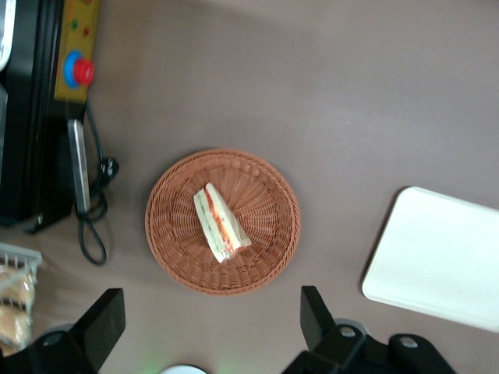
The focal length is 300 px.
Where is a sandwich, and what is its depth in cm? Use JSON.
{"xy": [228, 239], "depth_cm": 51.5}
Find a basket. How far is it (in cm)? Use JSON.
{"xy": [260, 198], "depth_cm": 60.5}
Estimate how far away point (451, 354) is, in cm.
71.1
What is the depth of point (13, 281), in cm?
59.2
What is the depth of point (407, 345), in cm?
9.6
